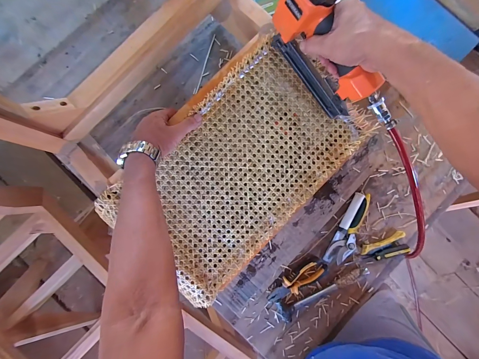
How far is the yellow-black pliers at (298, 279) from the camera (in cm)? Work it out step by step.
Opposite edges: (267, 297), (327, 265)
Actual size across the view ≈ 16.6 cm
Apparent size = sqrt((327 - 267)^2 + (297 - 265)^2) = 68 px
Focal length ≈ 230 px
Distance = focal length * actual size / apparent size = 230 * 16.6 / 68 = 56.1 cm
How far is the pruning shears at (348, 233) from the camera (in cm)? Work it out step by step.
Opposite edges: (363, 193), (328, 264)
Actual size across the view ≈ 19.8 cm
Apparent size = sqrt((363 - 328)^2 + (264 - 193)^2) = 79 px
Distance = focal length * actual size / apparent size = 230 * 19.8 / 79 = 57.6 cm
